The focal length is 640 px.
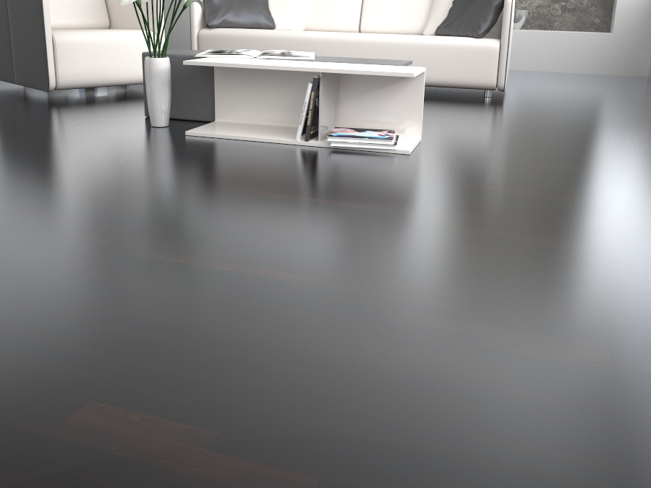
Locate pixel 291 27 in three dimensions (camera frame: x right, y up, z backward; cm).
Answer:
(-26, 164, -468)

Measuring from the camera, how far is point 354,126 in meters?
2.76

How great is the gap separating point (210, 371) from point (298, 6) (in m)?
4.19

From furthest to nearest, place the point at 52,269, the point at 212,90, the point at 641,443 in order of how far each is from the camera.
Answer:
the point at 212,90 > the point at 52,269 > the point at 641,443

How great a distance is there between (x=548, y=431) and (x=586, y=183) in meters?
1.41

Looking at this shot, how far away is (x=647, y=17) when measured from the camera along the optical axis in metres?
5.60

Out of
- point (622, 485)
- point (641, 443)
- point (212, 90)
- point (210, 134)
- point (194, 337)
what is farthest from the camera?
point (212, 90)

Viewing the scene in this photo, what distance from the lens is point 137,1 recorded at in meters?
2.49

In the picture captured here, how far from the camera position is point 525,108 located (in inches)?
146

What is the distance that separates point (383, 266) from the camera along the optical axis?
55.2 inches

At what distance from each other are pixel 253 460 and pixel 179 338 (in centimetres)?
33

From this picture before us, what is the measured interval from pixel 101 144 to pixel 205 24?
7.81ft

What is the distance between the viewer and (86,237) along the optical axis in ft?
5.02

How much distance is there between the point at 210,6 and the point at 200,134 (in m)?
2.18

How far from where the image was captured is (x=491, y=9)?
3934 millimetres

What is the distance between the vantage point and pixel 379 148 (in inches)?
96.8

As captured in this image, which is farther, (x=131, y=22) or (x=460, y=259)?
(x=131, y=22)

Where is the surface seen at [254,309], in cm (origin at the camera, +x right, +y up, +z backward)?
(-13, -12, -120)

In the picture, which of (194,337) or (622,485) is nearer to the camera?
(622,485)

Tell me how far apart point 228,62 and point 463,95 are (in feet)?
6.85

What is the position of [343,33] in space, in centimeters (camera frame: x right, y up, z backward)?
(12, 142, -419)

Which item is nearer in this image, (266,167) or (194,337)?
(194,337)

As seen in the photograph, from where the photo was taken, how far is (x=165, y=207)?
176 cm
